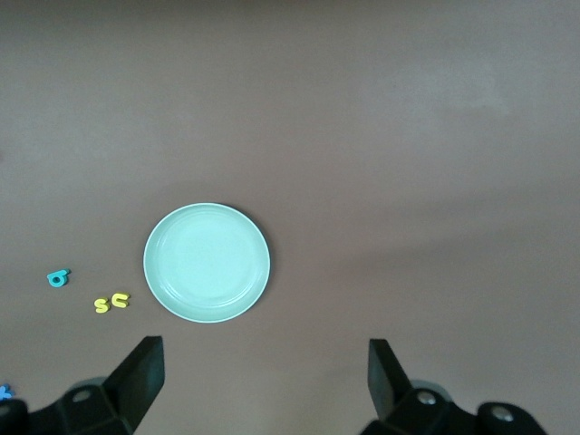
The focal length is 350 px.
Which direction and how far sideways to align the fingertips with the round pale mint-green plate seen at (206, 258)? 5.0 in to the left
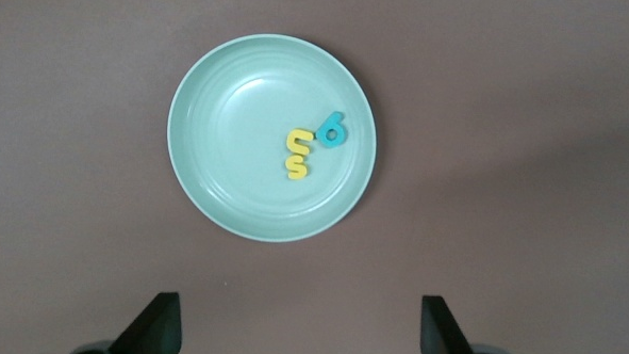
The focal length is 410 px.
Which direction and how far sideways to align the fingertips with the round pale mint-green plate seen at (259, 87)? 2.2 in to the left
